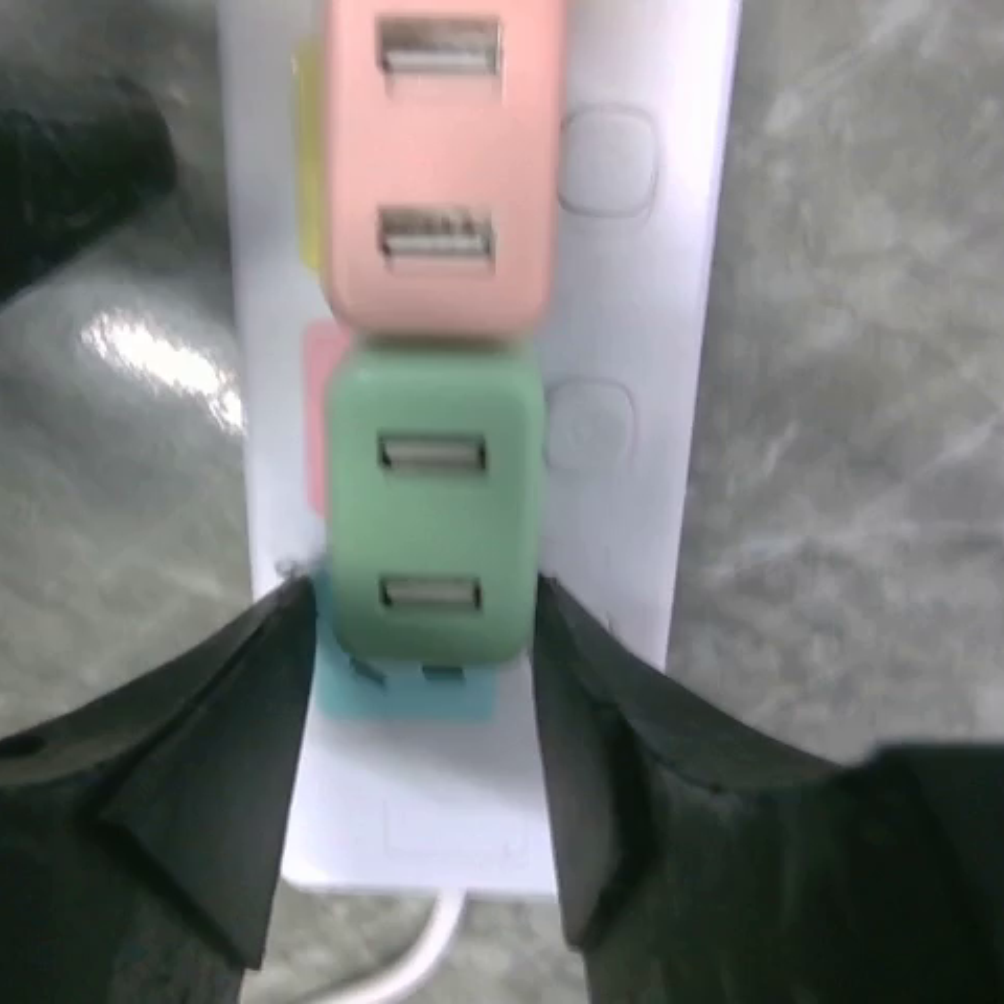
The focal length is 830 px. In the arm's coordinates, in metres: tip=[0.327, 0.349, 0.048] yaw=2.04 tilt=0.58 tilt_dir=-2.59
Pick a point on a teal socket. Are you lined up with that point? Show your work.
Teal socket: at (436, 429)
Where the gripper would land: (433, 540)
Error right in the image ≈ 0.007 m
Error up in the image ≈ 0.041 m
Image right, in the arm's axes = (cos(yaw), sin(yaw)) = (cos(2.04), sin(2.04)) = (-0.452, 0.892)
Image up, in the arm's axes = (-sin(yaw), cos(yaw)) = (-0.892, -0.452)
Move = error right × image right + error up × image up = 0.007 × (-0.452, 0.892) + 0.041 × (-0.892, -0.452) = (-0.040, -0.012) m
New position = tip + move = (0.327, 0.349) + (-0.040, -0.012) = (0.287, 0.337) m
Length of the move = √((-0.040)² + (-0.012)²) = 0.042 m
Lined up (within 0.02 m)? 0.042 ≥ 0.02, so no
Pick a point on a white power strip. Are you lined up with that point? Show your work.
White power strip: at (421, 783)
Where the gripper would land: (433, 540)
Error right in the image ≈ -0.001 m
Error up in the image ≈ -0.041 m
Image right, in the arm's axes = (cos(yaw), sin(yaw)) = (cos(2.04), sin(2.04)) = (-0.452, 0.892)
Image up, in the arm's axes = (-sin(yaw), cos(yaw)) = (-0.892, -0.452)
Move = error right × image right + error up × image up = -0.001 × (-0.452, 0.892) + (-0.041) × (-0.892, -0.452) = (0.037, 0.018) m
New position = tip + move = (0.327, 0.349) + (0.037, 0.018) = (0.364, 0.367) m
Length of the move = √(0.037² + 0.018²) = 0.041 m
Lined up (within 0.02 m)? 0.041 ≥ 0.02, so no
